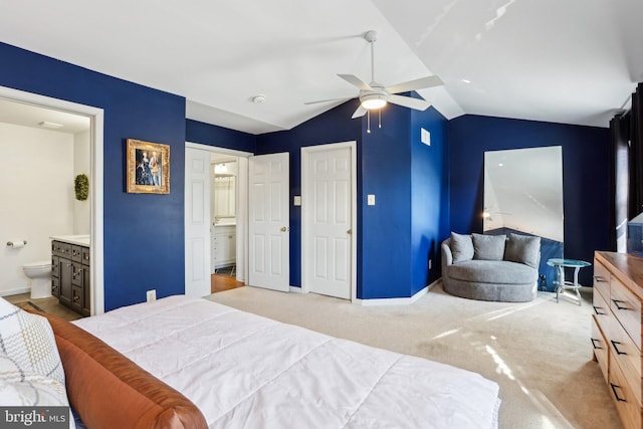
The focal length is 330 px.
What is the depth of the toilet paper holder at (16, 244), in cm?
464.5
